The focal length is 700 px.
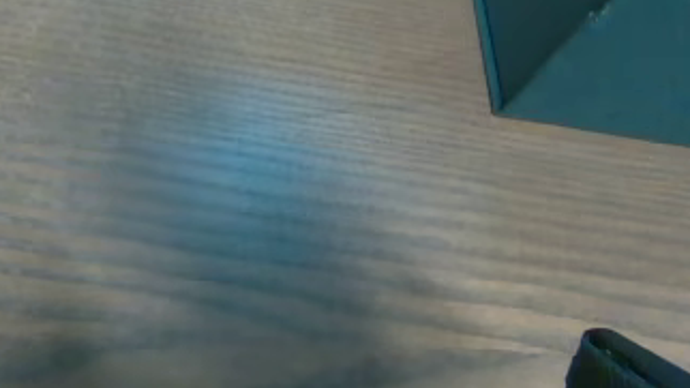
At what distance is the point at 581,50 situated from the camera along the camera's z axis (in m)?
0.23

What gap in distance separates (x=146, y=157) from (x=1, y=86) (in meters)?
0.05

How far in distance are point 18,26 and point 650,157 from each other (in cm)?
23.5

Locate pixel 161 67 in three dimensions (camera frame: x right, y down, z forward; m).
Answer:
(-0.062, -0.043, 0.226)

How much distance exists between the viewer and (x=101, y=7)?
0.23m

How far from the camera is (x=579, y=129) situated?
275mm

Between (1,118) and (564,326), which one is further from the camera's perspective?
(564,326)

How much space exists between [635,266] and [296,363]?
0.12 meters

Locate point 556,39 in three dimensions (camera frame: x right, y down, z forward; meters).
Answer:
(0.066, -0.050, 0.228)

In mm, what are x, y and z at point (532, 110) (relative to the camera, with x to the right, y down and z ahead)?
(66, -31, 260)

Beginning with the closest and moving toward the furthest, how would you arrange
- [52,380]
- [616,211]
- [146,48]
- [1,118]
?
[52,380] < [1,118] < [146,48] < [616,211]

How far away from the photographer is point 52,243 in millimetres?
190

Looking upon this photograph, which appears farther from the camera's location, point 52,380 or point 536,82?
point 536,82

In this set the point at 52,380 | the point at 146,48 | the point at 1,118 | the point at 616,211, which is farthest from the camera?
the point at 616,211

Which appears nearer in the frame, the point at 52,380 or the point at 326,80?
the point at 52,380

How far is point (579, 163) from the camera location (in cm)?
26.6

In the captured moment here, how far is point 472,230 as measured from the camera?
9.36 inches

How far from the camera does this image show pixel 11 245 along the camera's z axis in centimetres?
18.5

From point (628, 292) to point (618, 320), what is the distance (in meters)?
0.01

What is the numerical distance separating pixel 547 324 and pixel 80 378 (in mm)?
141

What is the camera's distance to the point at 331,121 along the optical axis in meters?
0.24

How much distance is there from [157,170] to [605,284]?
15.1 centimetres

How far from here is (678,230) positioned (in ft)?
0.88
